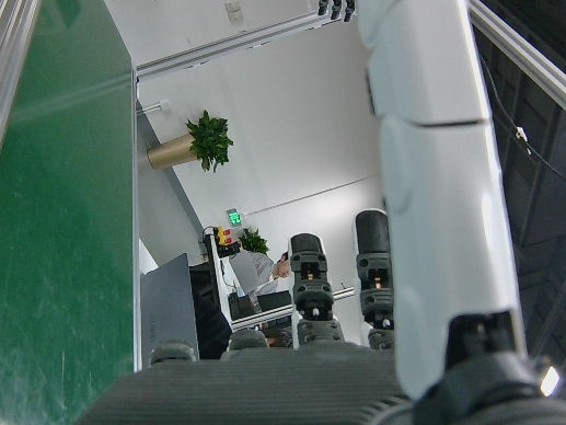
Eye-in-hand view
The camera depth at point (426, 356) is 3 in.
The camera depth at point (401, 279) is 3 in.
Looking through the camera, point (337, 406) is about 3 in away.
The camera depth at point (60, 181) is 22 in.
The vector from point (60, 181) to point (337, 406) has a length of 22 in.
A straight line from point (293, 390) to point (401, 279) would be 1 in long.
